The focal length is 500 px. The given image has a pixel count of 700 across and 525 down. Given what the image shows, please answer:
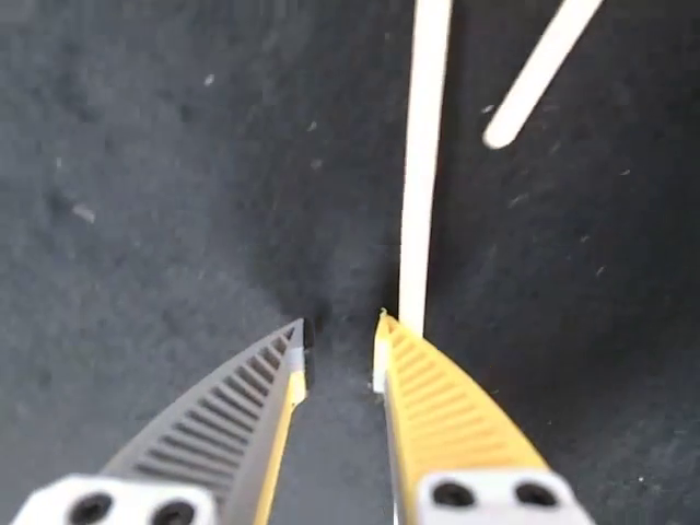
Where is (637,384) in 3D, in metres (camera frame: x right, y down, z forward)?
(0.084, 0.036, 0.140)

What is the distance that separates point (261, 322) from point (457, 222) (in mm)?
56

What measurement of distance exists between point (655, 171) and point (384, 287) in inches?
2.63

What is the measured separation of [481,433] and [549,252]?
5.4 cm

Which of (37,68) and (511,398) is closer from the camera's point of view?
(37,68)

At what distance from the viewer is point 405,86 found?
0.104 meters

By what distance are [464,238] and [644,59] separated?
0.169 ft

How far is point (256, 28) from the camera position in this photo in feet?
0.324

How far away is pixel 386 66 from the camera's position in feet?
0.335

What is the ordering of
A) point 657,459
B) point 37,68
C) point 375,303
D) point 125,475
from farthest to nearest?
point 657,459 > point 375,303 > point 37,68 > point 125,475

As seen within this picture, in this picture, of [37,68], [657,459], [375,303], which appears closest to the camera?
[37,68]

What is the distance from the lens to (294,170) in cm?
11.2

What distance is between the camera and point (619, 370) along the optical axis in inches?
5.41

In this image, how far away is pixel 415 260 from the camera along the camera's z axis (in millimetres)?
118

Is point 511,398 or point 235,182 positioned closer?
point 235,182

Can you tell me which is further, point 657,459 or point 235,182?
point 657,459

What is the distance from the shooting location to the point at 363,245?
0.394 feet

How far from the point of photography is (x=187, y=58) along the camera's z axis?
101 mm

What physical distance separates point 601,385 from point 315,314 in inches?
3.26

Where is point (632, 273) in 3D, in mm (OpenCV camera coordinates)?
(73, 4, 124)

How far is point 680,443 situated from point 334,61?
0.150 meters

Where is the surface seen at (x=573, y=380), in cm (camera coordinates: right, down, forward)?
(6.6, 3.4, 13.9)

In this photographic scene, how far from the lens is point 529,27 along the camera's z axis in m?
0.099
